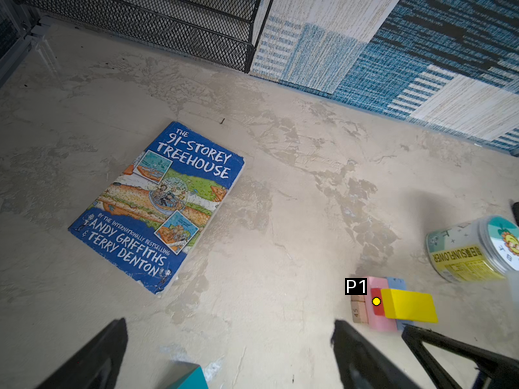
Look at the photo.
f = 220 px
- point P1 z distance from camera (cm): 28
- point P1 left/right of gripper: right
